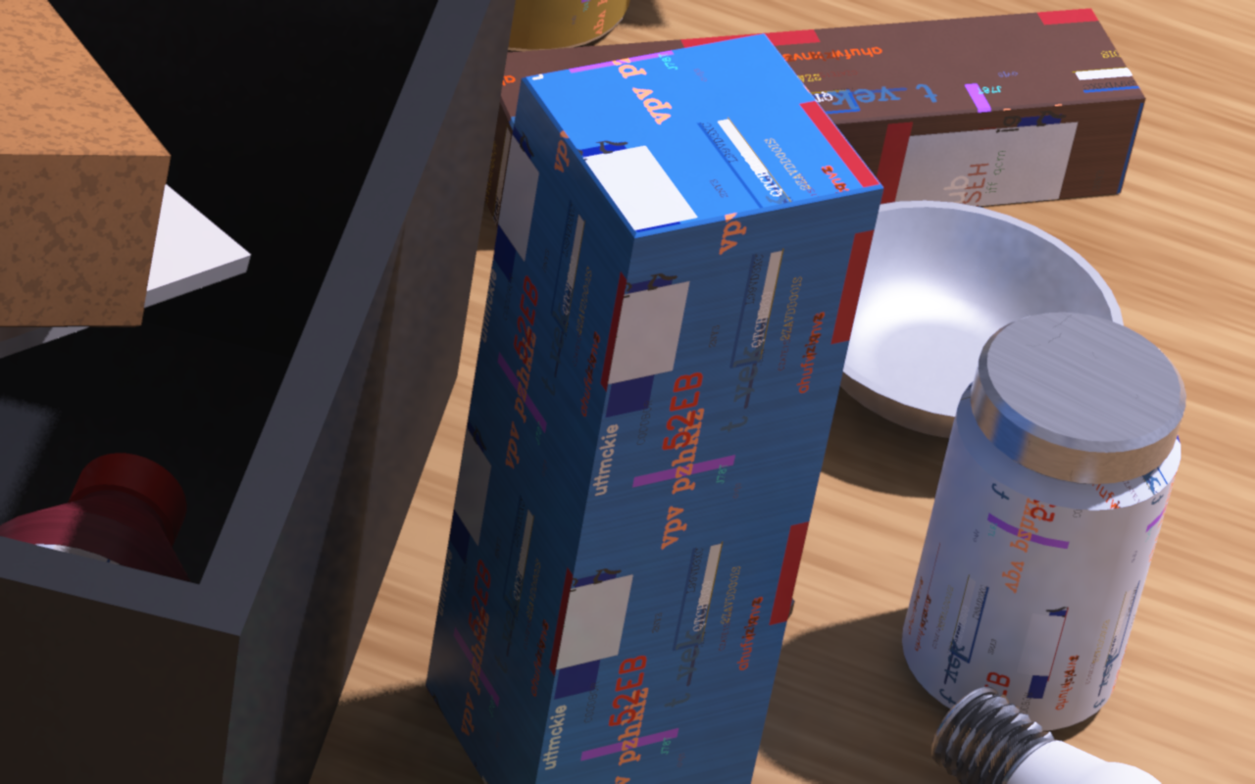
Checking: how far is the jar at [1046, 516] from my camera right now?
~1.26 metres
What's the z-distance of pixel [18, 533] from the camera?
~1.23 metres
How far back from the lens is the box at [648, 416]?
~1.17 metres
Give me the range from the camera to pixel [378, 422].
~1.22 metres
